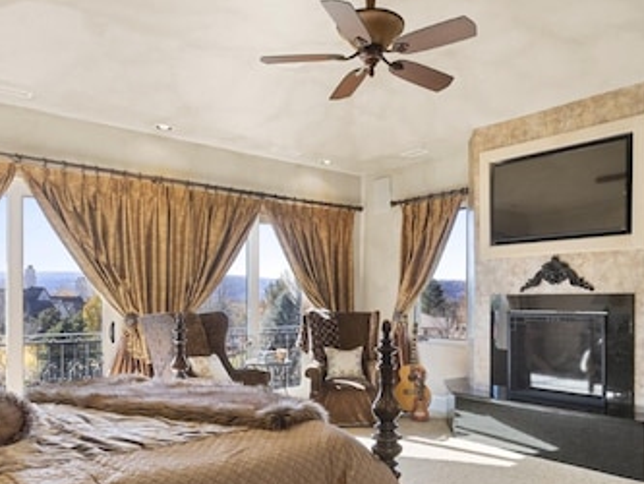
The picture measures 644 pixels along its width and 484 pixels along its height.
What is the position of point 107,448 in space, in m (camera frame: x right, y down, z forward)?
(-0.74, 0.72, 2.05)

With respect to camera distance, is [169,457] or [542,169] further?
[542,169]

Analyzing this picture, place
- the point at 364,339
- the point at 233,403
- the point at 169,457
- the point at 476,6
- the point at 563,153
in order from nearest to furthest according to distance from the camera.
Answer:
the point at 169,457 < the point at 233,403 < the point at 476,6 < the point at 563,153 < the point at 364,339

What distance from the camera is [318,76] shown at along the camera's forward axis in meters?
4.57

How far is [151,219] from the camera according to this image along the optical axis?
550 cm

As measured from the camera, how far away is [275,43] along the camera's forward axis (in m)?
4.00

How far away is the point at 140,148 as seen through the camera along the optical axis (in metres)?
5.66

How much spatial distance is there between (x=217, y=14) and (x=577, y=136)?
116 inches

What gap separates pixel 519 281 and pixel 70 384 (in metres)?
3.66

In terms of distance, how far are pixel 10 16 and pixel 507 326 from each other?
4.26 m

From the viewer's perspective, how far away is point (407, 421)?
5.81 meters

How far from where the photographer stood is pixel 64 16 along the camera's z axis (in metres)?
3.69

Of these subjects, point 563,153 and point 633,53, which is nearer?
point 633,53

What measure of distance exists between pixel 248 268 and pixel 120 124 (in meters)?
1.88

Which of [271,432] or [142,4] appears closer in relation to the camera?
[271,432]

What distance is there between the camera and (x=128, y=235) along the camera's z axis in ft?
17.5

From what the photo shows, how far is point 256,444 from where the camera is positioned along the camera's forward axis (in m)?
2.11

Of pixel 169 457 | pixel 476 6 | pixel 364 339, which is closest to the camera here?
pixel 169 457

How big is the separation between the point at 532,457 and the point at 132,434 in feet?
11.2

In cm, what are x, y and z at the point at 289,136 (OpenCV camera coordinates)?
(-30, -97, 577)

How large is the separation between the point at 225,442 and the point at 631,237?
361cm

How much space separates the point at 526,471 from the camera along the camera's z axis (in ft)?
13.4

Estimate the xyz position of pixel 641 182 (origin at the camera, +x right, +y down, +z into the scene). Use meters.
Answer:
(2.39, -0.43, 4.38)
